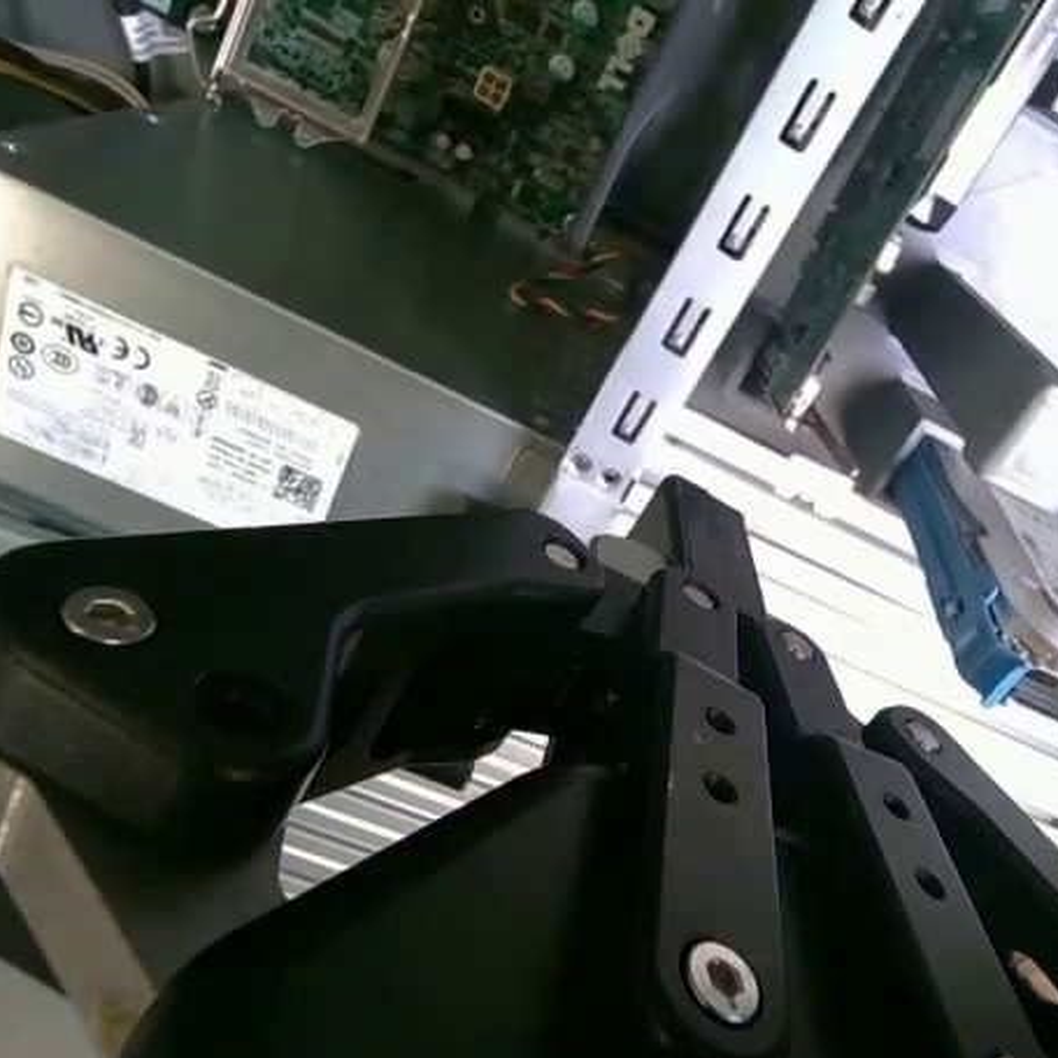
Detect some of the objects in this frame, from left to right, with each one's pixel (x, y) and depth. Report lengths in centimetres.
1. green circuit board: [524, 105]; 30.4 cm
2. green circuit board: [956, 49]; 26.4 cm

